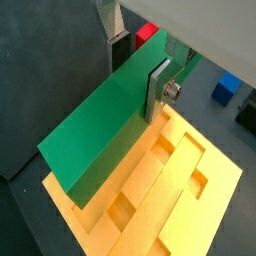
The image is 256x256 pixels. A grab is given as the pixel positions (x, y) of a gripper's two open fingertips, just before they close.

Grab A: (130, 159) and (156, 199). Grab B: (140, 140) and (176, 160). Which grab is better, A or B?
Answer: A

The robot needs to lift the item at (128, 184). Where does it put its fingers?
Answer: [[129, 165], [156, 195]]

